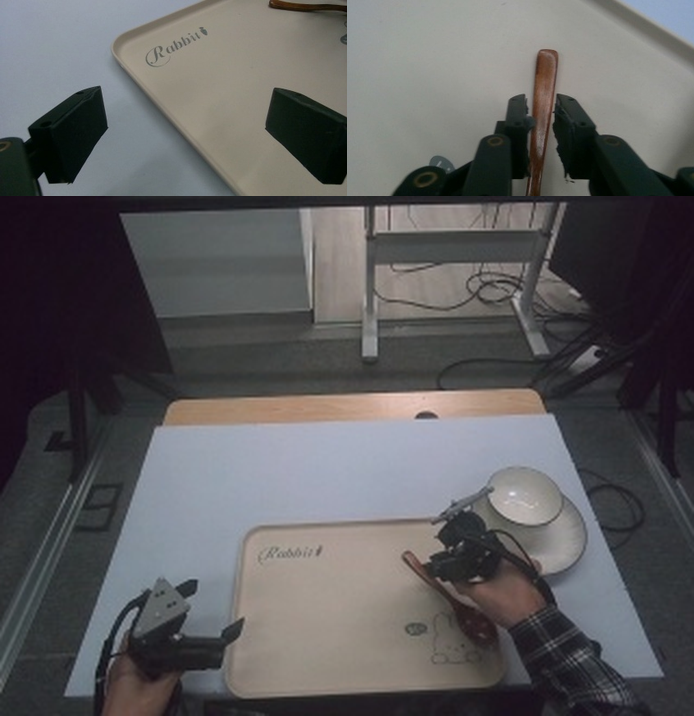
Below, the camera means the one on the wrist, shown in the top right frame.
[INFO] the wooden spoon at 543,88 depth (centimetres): 13.9
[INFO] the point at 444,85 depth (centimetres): 16.1
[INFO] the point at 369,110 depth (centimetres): 16.8
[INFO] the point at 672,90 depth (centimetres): 13.2
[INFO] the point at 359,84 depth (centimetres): 17.5
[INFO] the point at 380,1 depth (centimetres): 19.1
